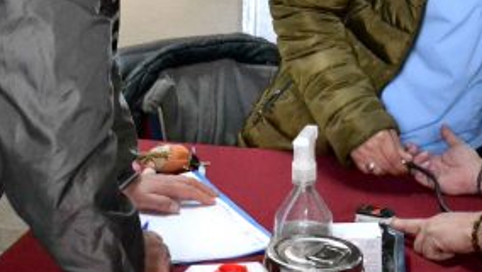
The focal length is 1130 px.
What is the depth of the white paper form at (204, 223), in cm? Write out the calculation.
Endpoints: (187, 173), (258, 254)
Real span ~ 15.0 cm
Apparent span = sqrt((258 - 187)**2 + (254 - 173)**2) = 108 px
Depth = focal length * real span / apparent span = 1130 * 15.0 / 108 = 156.9 cm
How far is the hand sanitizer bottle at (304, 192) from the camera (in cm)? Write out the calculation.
Endpoints: (306, 126), (324, 235)
Real span ~ 13.5 cm
Apparent span = sqrt((324 - 306)**2 + (235 - 126)**2) = 110 px
Depth = focal length * real span / apparent span = 1130 * 13.5 / 110 = 138.7 cm
